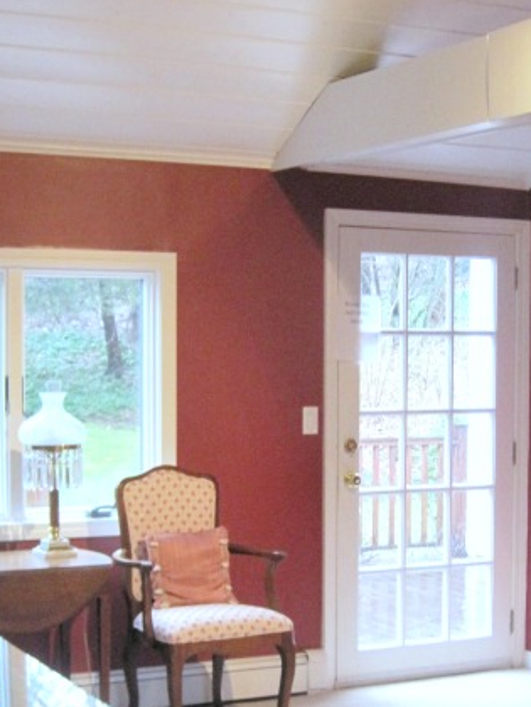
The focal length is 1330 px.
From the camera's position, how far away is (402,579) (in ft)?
18.4

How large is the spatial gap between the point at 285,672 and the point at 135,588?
2.06ft

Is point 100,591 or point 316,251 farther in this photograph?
point 316,251

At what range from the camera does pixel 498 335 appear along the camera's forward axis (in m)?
5.78

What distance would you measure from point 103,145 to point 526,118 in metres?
1.72

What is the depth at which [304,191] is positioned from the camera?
5.39 m

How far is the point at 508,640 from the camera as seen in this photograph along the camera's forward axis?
5.79 metres

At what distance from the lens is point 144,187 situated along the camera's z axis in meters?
5.11

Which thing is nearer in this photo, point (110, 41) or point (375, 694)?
point (110, 41)

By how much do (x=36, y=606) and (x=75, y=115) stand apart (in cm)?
174

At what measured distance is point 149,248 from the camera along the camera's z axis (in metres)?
5.11

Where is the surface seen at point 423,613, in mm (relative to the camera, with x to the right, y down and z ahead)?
(682, 1120, 5642)

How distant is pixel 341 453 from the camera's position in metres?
5.46

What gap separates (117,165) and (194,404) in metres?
0.96

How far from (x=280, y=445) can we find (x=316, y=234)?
2.84 ft

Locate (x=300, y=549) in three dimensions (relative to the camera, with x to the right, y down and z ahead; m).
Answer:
(0.14, 0.80, 5.38)

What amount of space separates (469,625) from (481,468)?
688mm

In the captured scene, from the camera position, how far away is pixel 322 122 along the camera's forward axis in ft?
16.3

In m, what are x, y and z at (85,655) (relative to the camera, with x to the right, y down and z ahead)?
(-0.68, 1.14, 4.94)

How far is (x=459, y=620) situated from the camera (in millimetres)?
5716

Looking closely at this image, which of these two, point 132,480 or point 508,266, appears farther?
point 508,266
